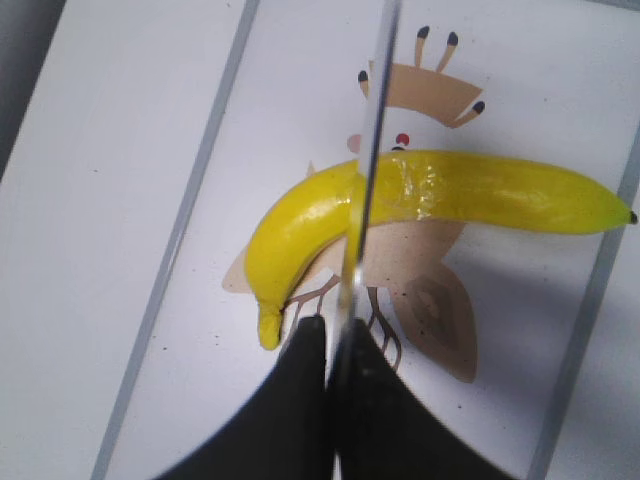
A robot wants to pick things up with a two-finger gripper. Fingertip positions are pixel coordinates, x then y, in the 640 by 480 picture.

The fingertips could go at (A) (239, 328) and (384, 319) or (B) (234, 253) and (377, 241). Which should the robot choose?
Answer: B

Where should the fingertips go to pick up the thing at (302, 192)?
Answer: [[250, 219], [334, 277]]

